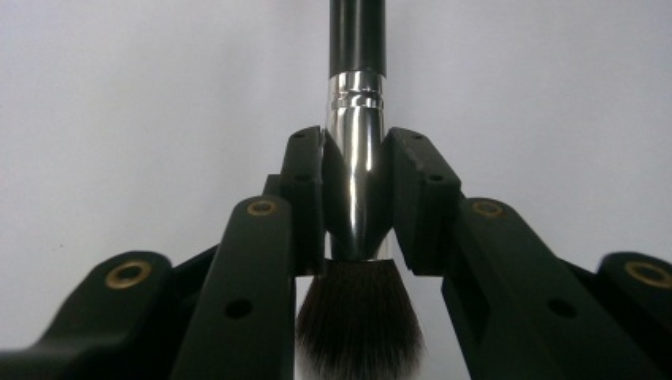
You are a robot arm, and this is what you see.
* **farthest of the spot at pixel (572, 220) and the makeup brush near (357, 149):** spot at pixel (572, 220)
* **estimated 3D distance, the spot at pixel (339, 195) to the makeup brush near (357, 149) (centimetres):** 1.2
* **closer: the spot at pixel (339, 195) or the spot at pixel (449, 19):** spot at pixel (339, 195)
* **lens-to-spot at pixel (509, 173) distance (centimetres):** 16.8
